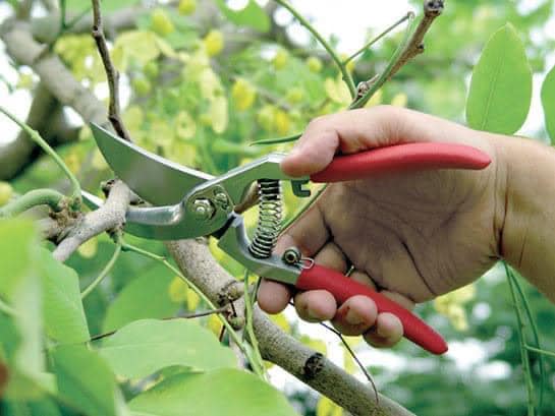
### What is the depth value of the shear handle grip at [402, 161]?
about 77.0 cm

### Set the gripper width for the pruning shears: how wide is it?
about 6.8 cm

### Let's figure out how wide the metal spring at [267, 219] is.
about 1.2 cm

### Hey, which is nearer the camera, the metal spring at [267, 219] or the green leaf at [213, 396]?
the green leaf

